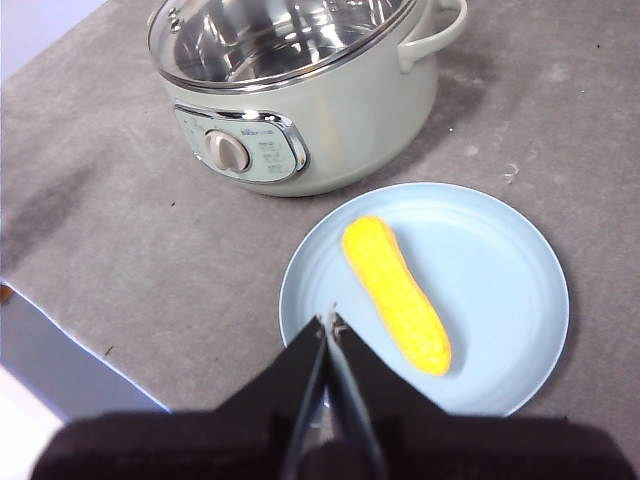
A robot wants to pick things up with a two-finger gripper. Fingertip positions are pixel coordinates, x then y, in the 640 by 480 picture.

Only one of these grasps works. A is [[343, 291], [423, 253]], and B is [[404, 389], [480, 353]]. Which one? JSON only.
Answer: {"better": "A", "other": "slips"}

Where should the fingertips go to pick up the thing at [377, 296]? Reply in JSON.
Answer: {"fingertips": [[363, 316], [429, 281]]}

